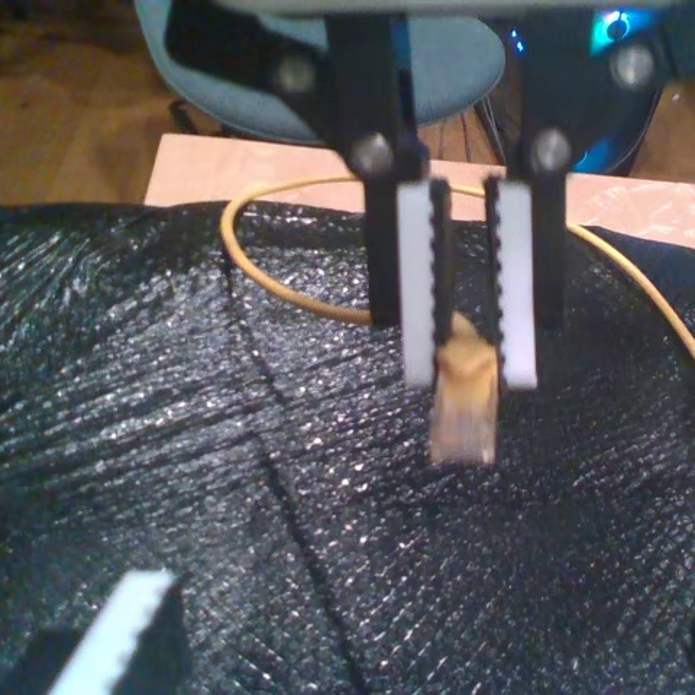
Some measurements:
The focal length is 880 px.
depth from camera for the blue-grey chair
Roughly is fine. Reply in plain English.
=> Approximately 134 centimeters.
